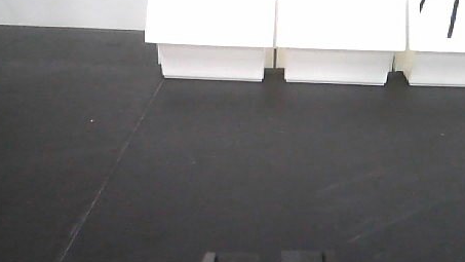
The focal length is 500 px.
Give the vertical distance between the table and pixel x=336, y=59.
It's 3.2 cm up.
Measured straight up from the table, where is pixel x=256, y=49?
Its height is 4.4 cm.
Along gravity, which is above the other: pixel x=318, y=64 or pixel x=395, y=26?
Pixel x=395, y=26 is higher.
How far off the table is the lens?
It's 24.1 cm up.
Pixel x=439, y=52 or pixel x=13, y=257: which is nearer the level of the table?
It's pixel x=13, y=257.
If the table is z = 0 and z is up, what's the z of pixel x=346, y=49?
It's 5.0 cm up.
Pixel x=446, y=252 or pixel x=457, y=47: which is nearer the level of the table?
It's pixel x=446, y=252.
